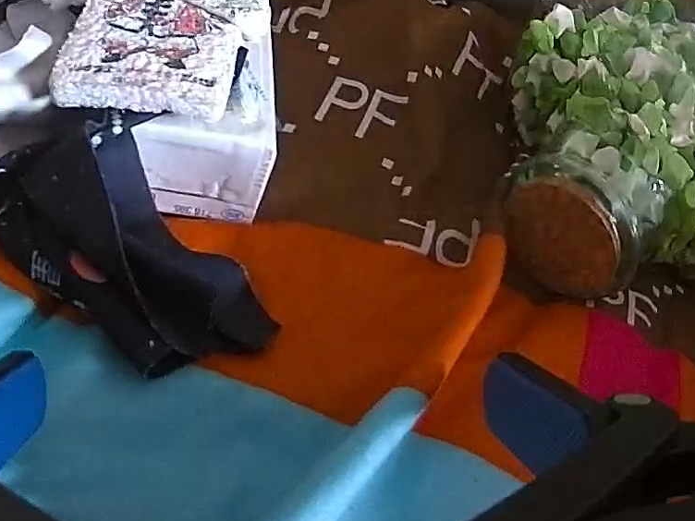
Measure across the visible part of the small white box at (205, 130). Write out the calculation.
Physical size ≈ 4.3 cm
Endpoints: (134, 134), (275, 128)
Apparent size = sqrt((275 - 134)^2 + (134 - 128)^2) = 141 px
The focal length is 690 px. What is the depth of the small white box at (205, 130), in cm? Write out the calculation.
Depth = focal length * physical size / apparent size = 690 * 4.3 / 141 = 21.0 cm
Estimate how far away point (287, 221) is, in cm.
22.8
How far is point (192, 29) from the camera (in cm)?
21.3
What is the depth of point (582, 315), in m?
0.212
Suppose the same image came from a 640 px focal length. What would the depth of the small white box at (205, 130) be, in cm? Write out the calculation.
Depth = focal length * physical size / apparent size = 640 * 4.3 / 141 = 19.5 cm
